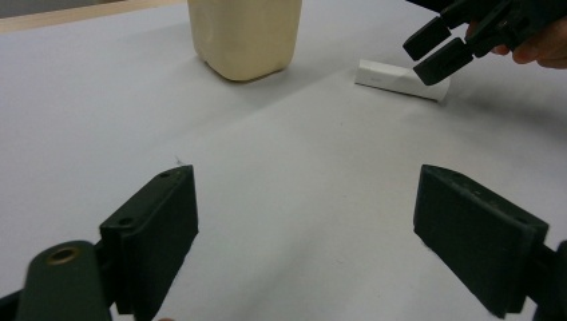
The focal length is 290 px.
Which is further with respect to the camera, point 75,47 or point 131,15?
point 131,15

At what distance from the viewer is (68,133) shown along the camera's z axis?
0.688 ft

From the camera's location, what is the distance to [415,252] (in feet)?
0.577

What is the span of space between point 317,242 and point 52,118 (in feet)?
0.709

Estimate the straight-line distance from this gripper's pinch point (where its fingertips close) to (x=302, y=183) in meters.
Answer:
0.090

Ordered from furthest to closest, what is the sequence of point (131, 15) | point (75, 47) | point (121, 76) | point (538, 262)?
1. point (131, 15)
2. point (75, 47)
3. point (121, 76)
4. point (538, 262)

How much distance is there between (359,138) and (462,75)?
0.664 feet

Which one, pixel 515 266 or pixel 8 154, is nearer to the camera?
pixel 515 266

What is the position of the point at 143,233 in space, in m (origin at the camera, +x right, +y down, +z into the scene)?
(-0.031, 0.016, 0.064)

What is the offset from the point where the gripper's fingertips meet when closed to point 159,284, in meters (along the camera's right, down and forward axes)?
(-0.040, 0.023, -0.042)

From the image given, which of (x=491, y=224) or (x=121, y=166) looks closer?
(x=491, y=224)

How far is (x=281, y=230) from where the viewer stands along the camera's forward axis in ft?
0.577

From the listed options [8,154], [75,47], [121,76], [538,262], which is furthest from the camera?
[75,47]

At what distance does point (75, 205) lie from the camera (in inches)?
6.71

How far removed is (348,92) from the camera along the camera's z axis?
0.291m

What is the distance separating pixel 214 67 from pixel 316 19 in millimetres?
217

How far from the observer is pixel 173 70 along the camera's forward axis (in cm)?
28.4

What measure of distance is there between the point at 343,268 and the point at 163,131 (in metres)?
0.162

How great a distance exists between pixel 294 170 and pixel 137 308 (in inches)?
6.00

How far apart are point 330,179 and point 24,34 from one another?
344 millimetres

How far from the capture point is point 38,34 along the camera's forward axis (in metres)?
0.300

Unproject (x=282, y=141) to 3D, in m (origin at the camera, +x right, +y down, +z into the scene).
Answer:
(-0.001, -0.016, 0.231)

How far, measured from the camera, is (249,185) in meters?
0.197

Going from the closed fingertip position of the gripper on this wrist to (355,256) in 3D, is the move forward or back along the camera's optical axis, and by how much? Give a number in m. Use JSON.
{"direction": "forward", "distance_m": 0.056}

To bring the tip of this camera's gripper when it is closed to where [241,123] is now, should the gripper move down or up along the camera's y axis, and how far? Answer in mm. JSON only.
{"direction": "up", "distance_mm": 38}

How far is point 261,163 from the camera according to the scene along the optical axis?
212mm

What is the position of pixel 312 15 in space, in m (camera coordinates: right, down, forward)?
(0.042, -0.215, 0.428)
